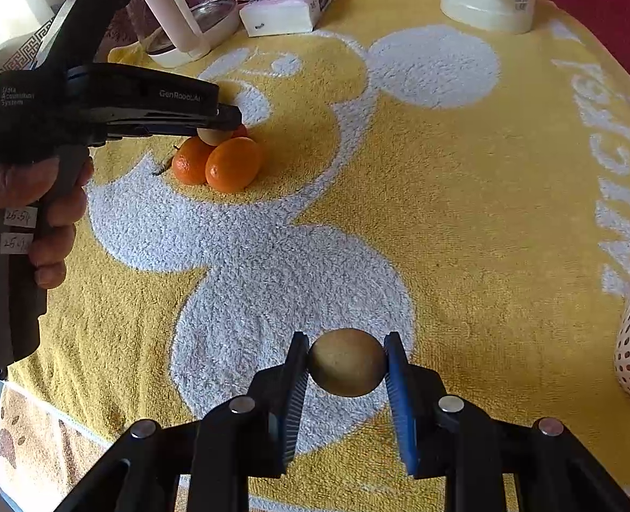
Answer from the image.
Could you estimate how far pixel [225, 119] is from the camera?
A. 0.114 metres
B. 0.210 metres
B
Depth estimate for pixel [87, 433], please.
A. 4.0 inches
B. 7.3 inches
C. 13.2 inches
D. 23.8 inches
B
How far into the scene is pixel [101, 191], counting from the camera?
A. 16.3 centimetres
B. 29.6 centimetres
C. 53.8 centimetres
B
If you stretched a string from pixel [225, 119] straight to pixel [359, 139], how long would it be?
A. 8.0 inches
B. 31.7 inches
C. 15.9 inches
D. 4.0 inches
D
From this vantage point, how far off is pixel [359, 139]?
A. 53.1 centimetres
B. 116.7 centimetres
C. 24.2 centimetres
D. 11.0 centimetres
C
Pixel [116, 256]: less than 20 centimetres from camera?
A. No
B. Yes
A
